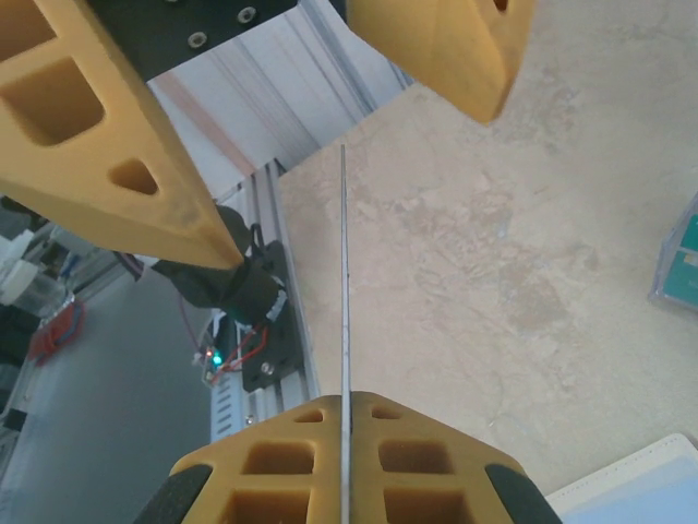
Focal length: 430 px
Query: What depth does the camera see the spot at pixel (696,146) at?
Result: 13.3 inches.
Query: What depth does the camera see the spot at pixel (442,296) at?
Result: 15.1 inches.
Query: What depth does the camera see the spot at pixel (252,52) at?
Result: 24.2 inches.
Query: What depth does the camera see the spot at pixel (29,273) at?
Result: 31.1 inches.
